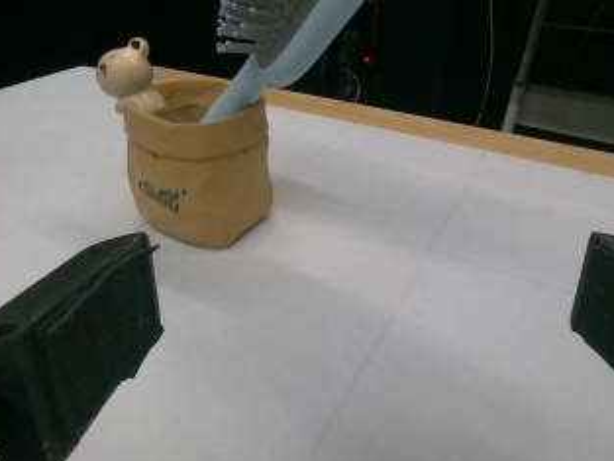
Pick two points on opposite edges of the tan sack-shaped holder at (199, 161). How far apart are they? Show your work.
Real span: about 10.1 cm
Edges: (195, 79), (202, 243)
Span in the image = sqrt((202 - 195)^2 + (243 - 79)^2) = 164 px
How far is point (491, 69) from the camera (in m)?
1.524
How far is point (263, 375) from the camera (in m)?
0.178
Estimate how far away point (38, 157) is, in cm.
34.1
